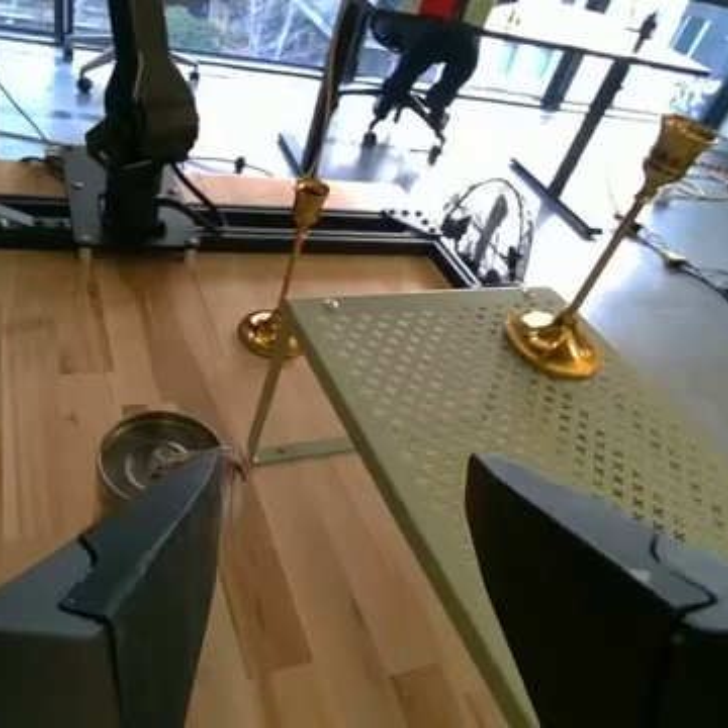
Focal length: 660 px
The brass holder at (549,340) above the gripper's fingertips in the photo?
Yes.

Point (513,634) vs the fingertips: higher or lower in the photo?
In the photo, point (513,634) appears lower than the fingertips.

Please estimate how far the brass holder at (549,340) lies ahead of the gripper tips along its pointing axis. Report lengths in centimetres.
The brass holder at (549,340): 31 cm.

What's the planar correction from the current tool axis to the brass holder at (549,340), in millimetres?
Go 157 mm right and 82 mm down.

